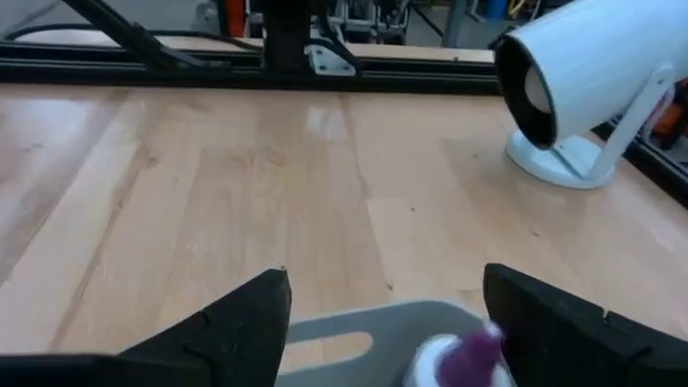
> Are my finger tips less than 2 centimeters off from the purple-tipped bottle at (462, 369)? True or false?
False
